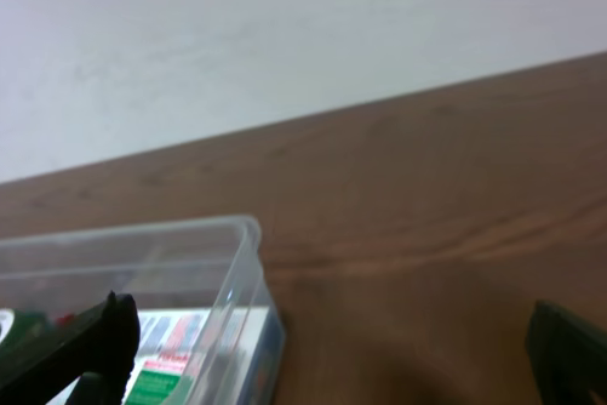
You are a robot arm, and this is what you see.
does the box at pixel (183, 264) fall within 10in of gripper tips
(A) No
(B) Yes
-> (B) Yes
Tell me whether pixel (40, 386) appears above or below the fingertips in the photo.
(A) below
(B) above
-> (A) below
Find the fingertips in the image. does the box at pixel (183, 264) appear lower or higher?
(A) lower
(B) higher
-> (B) higher
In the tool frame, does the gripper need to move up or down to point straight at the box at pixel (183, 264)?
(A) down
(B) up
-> (A) down
